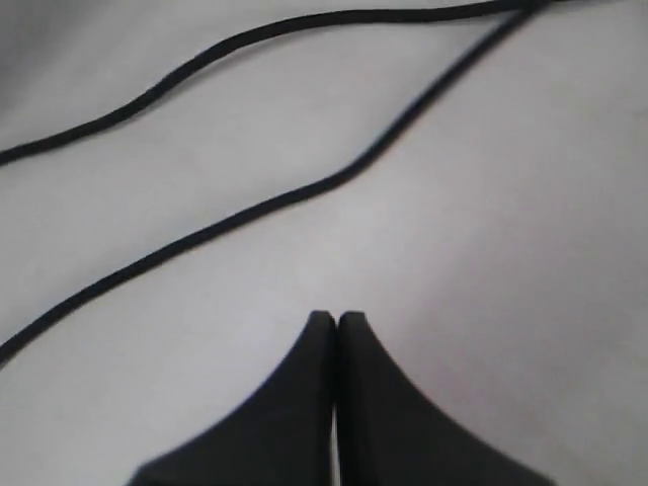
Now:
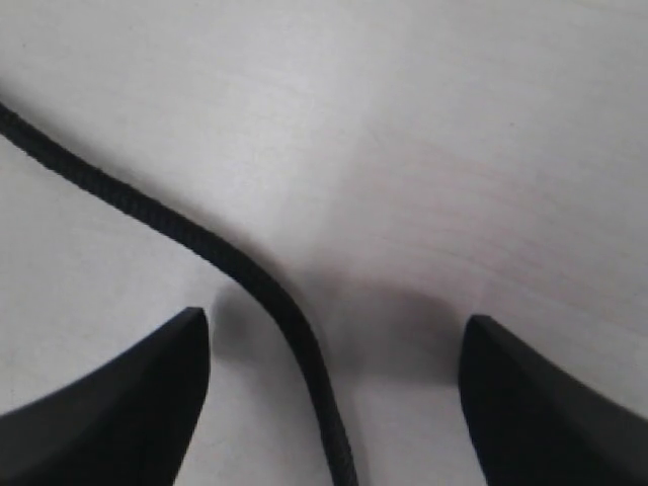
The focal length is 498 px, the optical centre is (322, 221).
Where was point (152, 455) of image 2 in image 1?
on the gripper
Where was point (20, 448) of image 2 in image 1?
on the gripper
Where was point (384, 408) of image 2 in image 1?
out of view
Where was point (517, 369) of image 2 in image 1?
on the gripper
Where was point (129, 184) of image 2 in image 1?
out of view
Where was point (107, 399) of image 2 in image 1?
on the gripper
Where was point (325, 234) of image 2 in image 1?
out of view
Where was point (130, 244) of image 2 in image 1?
out of view
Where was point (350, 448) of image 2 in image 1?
out of view
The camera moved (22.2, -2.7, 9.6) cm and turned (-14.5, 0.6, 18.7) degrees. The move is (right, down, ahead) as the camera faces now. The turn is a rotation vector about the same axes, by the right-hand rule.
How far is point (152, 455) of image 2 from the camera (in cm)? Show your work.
Match in image 1: it moves with the camera, so can't triangulate
Depth ≈ 8.7 cm
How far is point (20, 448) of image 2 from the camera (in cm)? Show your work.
Match in image 1: it moves with the camera, so can't triangulate
Depth ≈ 6.0 cm
